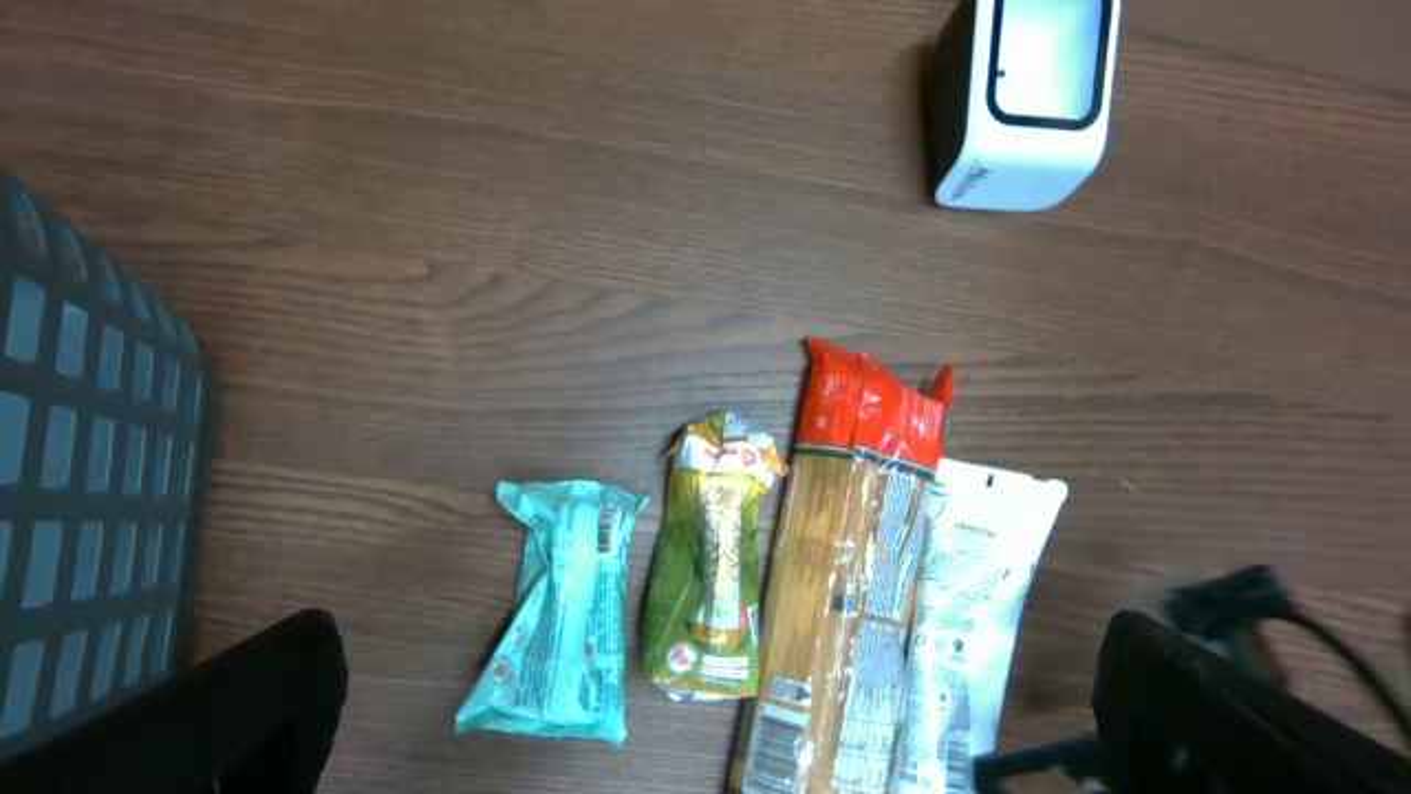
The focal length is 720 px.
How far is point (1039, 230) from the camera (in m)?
0.472
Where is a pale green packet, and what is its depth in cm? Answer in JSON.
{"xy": [552, 687], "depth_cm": 34.0}
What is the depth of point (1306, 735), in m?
0.064
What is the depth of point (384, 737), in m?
0.355
